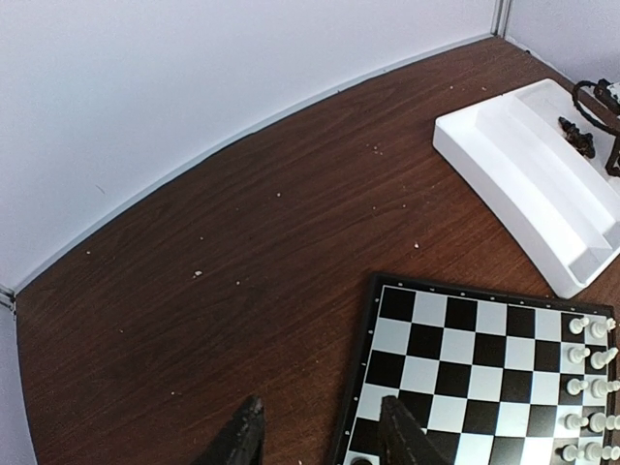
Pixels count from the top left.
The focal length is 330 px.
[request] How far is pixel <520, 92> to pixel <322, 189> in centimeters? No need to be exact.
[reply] about 35 centimetres
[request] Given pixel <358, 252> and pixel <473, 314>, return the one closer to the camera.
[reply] pixel <473, 314>
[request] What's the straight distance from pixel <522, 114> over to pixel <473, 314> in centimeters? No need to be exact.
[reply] about 33 centimetres
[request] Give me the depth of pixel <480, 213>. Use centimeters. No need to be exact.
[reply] about 35 centimetres
